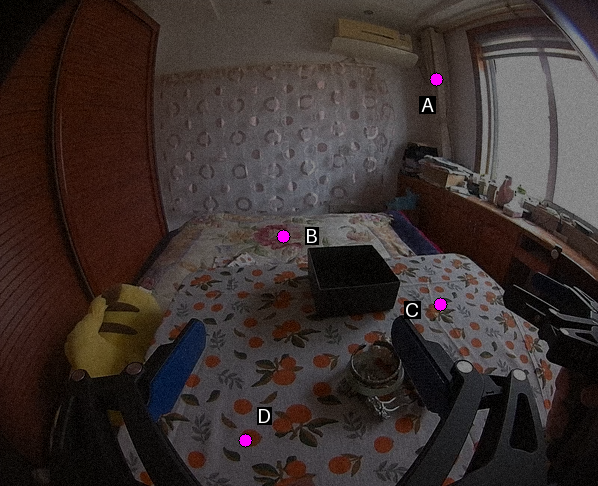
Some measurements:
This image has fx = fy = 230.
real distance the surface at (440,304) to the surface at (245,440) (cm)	37
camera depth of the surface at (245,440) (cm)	17
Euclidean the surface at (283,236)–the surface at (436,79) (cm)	212
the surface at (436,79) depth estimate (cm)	142
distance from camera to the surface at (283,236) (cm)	126
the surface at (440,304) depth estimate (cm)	35
